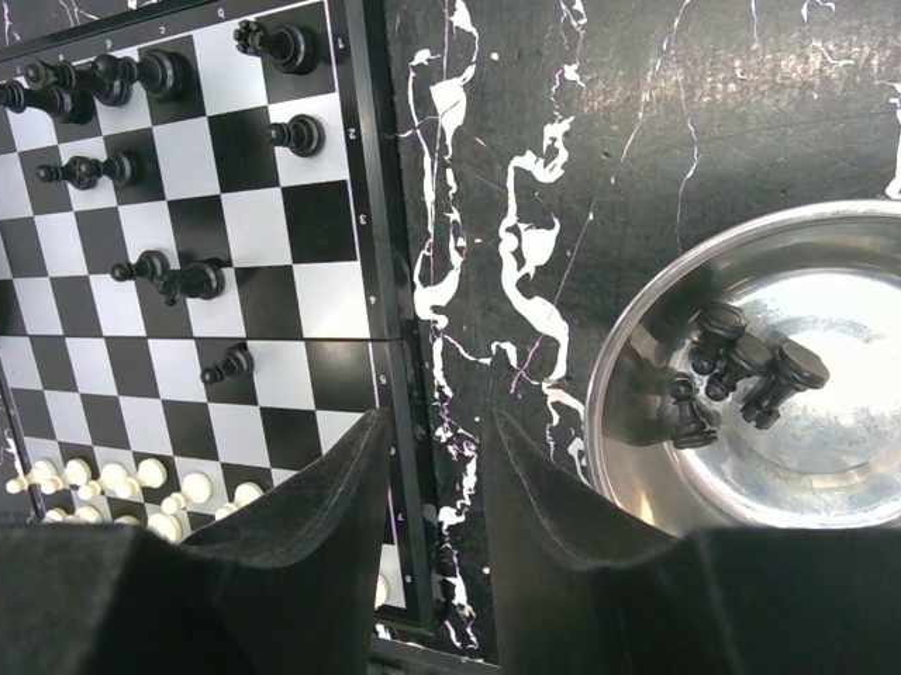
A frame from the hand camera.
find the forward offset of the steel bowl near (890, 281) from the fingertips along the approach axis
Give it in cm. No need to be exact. approximately 5cm
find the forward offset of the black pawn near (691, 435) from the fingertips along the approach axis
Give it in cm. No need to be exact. approximately 3cm
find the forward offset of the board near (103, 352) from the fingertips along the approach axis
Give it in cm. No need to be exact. approximately 12cm
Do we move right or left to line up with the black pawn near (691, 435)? right
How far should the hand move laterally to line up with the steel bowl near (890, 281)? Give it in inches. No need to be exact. right 5in
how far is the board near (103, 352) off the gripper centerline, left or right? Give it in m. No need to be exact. left 0.18m
